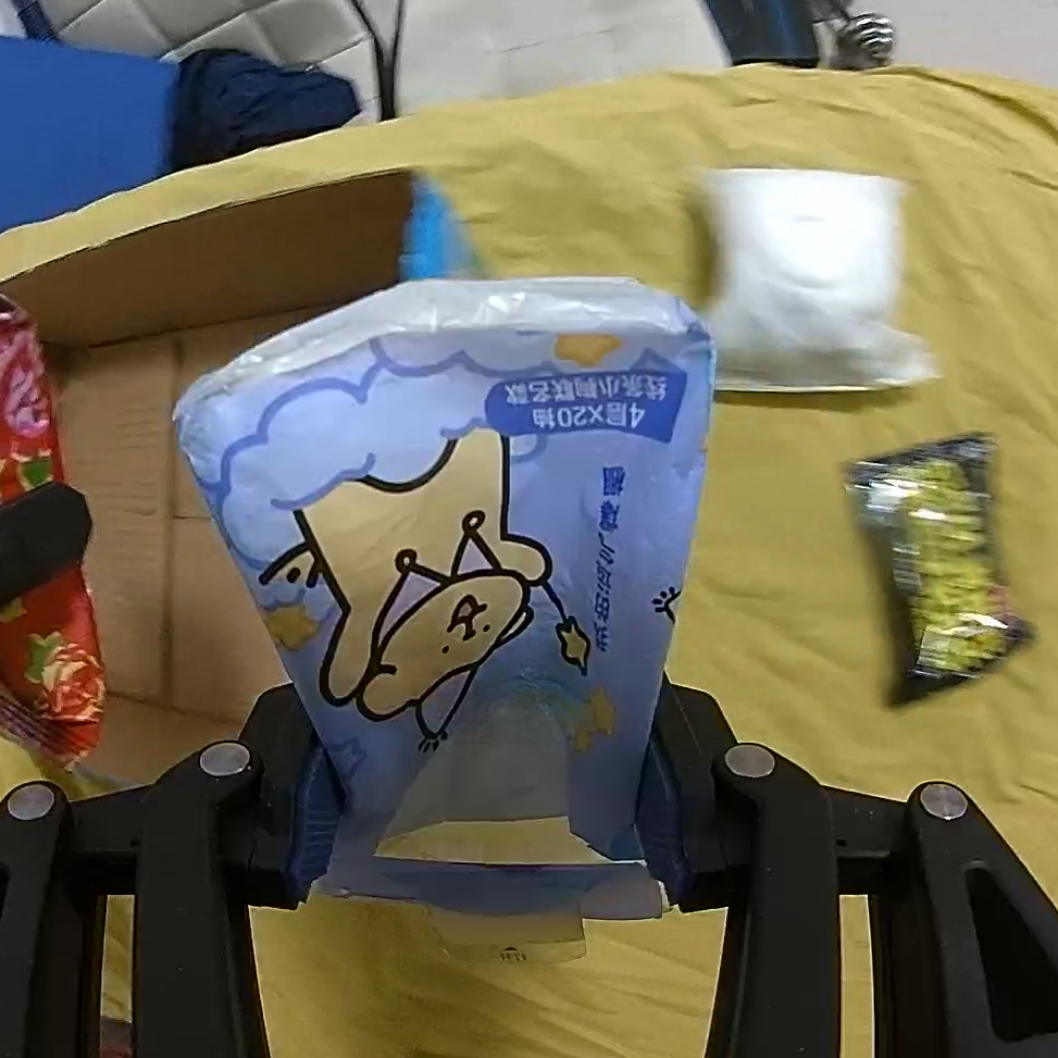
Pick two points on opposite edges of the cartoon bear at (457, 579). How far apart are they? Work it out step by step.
Actual size ≈ 2.8 cm
Edges: (326, 647), (535, 540)
Size in pixels = √((535 − 326)² + (647 − 540)²) = 235 px
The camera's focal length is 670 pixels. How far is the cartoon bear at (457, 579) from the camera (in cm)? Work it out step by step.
Depth = focal length × actual size / size in pixels = 670 × 2.8 / 235 = 8.0 cm
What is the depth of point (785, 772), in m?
0.072
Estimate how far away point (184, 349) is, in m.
0.370
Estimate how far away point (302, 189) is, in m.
0.246
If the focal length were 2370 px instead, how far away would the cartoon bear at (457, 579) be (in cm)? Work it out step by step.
Depth = focal length × actual size / size in pixels = 2370 × 2.8 / 235 = 28.2 cm
